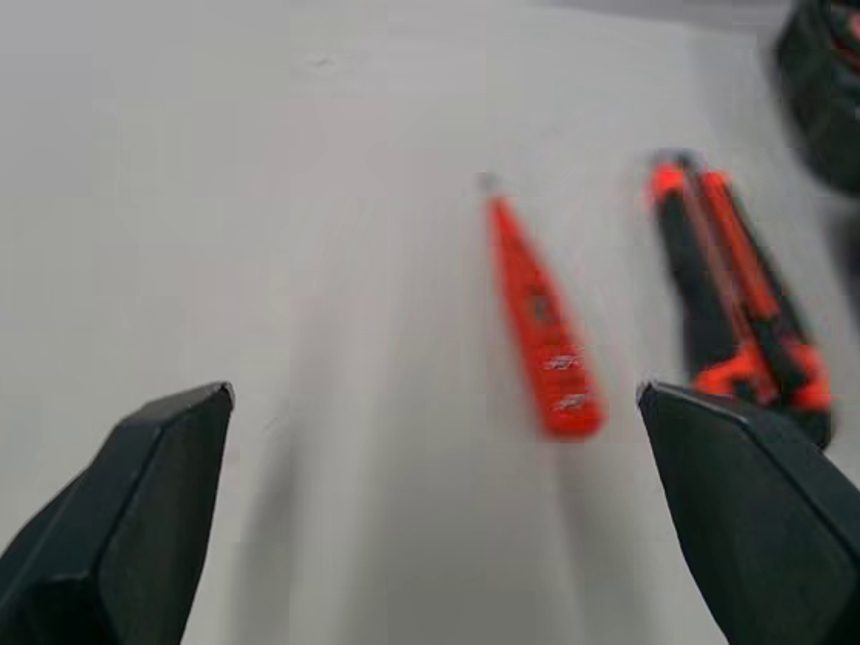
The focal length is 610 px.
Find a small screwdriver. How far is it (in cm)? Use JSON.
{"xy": [542, 330], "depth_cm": 18.8}
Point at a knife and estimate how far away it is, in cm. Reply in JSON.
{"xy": [742, 300], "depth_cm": 19.7}
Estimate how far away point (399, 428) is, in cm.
17.1
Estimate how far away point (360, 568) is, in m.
0.15
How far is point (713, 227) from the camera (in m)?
0.22
